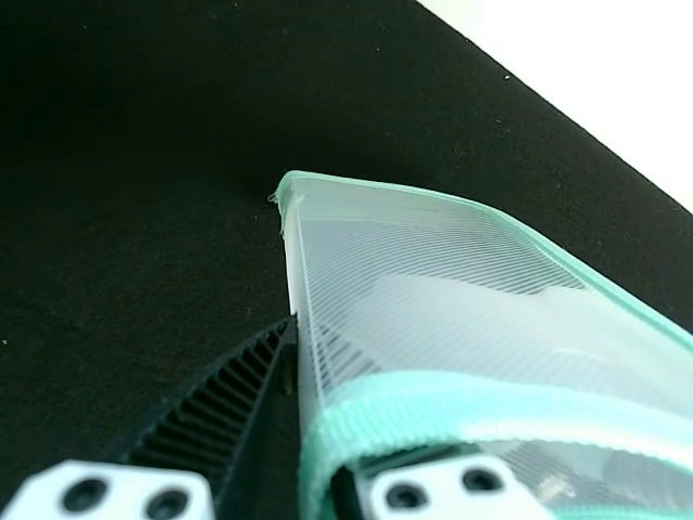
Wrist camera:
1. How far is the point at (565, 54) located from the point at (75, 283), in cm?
33.5 centimetres
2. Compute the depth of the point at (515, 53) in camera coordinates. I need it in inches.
13.0 inches
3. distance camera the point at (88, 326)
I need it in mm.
227 millimetres
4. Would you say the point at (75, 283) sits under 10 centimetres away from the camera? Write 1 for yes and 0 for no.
0
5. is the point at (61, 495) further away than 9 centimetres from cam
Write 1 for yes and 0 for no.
0
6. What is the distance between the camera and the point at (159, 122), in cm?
25.1 centimetres
